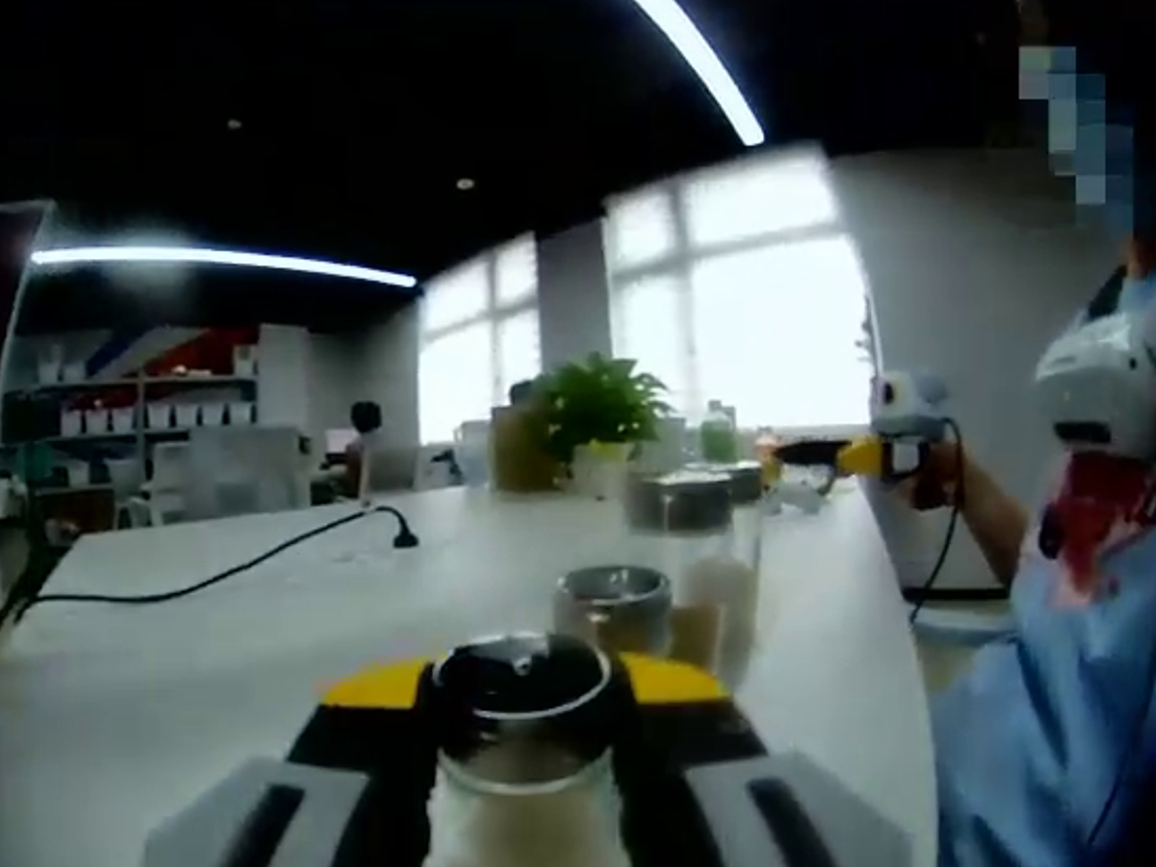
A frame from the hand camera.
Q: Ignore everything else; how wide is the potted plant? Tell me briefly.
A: Around 30.3 cm across.
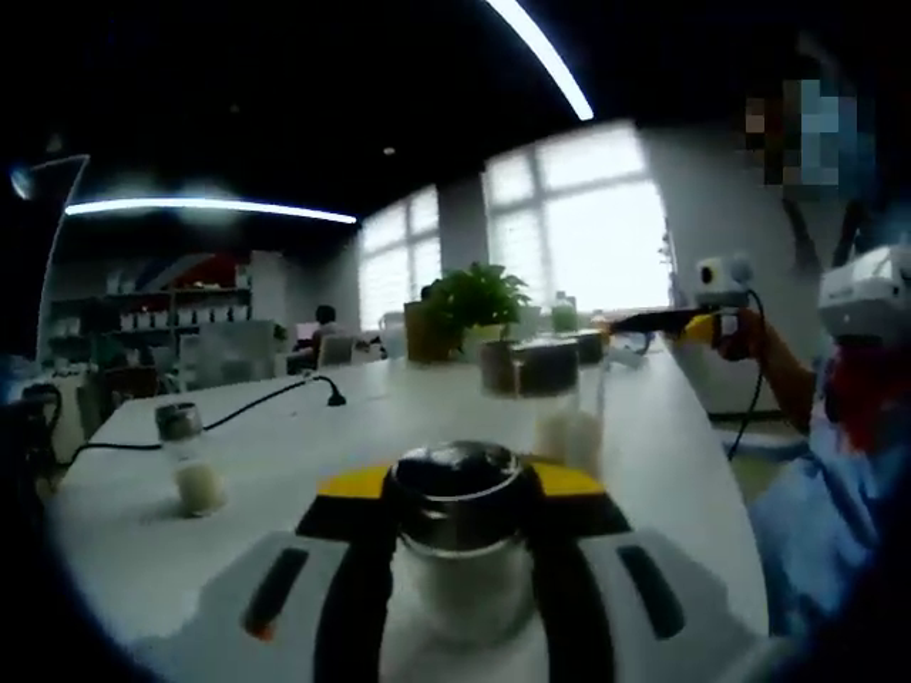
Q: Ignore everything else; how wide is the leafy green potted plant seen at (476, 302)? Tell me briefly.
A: Around 33.3 cm across.
